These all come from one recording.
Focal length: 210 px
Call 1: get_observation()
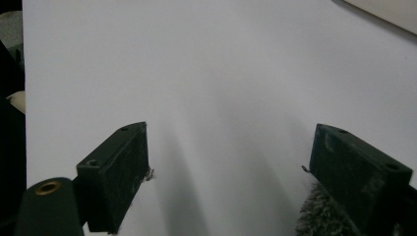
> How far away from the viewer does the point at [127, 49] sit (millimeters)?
174 millimeters
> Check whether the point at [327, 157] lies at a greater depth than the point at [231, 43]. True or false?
false
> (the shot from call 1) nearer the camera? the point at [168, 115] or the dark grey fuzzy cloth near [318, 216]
the dark grey fuzzy cloth near [318, 216]
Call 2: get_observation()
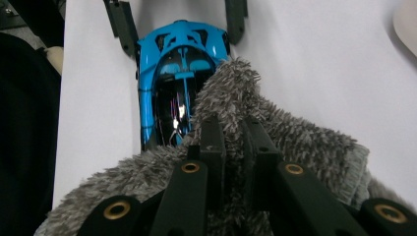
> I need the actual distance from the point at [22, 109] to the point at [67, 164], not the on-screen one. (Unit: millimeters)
137 millimeters
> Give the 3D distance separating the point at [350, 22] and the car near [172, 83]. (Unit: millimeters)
161 millimeters
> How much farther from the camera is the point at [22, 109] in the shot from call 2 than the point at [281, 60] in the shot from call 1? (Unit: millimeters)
69 millimeters
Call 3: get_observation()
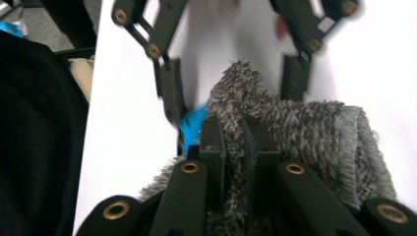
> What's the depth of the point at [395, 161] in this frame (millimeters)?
135 millimeters
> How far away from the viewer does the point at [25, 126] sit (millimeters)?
209 millimeters
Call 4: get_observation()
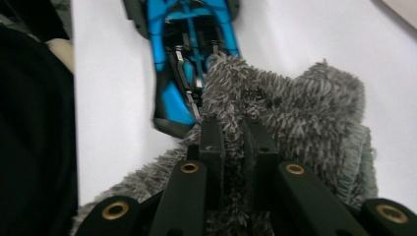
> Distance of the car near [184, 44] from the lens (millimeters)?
154 millimeters
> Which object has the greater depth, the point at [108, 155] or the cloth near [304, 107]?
the point at [108, 155]
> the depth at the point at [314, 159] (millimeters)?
91 millimeters
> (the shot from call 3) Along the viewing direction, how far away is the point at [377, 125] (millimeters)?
142 millimeters
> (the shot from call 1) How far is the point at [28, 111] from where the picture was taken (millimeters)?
148 millimeters
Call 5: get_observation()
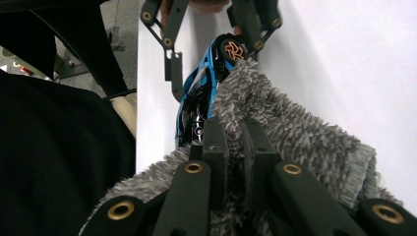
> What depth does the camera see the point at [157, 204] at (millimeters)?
62 millimeters
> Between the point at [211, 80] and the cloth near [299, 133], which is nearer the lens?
the cloth near [299, 133]
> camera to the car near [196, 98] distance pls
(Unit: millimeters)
137 millimeters
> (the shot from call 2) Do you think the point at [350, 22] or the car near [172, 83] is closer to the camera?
the car near [172, 83]
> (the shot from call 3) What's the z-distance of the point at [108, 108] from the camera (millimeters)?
154 millimeters
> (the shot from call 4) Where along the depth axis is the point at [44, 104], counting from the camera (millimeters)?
241 millimeters
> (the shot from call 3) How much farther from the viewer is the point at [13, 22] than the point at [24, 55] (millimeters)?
760 millimeters
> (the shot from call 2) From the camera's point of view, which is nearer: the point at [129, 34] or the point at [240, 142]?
the point at [240, 142]
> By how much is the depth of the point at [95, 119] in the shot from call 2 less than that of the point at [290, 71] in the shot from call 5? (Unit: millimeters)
47 millimeters
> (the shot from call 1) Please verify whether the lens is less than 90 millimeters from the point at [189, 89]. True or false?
false
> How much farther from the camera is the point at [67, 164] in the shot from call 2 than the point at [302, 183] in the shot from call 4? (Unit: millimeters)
85 millimeters
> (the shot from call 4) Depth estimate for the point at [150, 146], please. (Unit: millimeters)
154 millimeters
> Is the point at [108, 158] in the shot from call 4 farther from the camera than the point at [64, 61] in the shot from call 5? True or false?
false
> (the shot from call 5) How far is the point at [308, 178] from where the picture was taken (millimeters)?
63 millimeters
